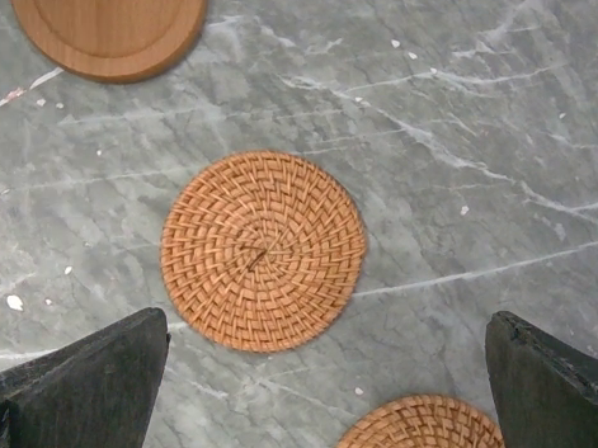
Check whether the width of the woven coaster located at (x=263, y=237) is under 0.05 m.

no

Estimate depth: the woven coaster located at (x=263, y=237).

0.270 m

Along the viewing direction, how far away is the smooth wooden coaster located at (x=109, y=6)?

0.261 m

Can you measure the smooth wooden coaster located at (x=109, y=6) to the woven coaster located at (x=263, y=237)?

0.132 m

